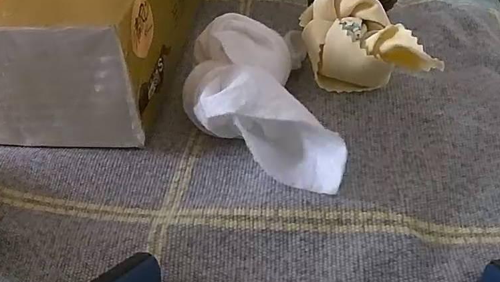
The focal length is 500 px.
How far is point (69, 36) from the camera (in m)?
0.151
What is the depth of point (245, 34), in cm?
19.1
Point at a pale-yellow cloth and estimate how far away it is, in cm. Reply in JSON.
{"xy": [353, 44], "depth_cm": 18.2}
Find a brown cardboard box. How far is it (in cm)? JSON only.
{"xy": [63, 47], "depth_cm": 15.4}
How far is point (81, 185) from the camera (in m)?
0.175
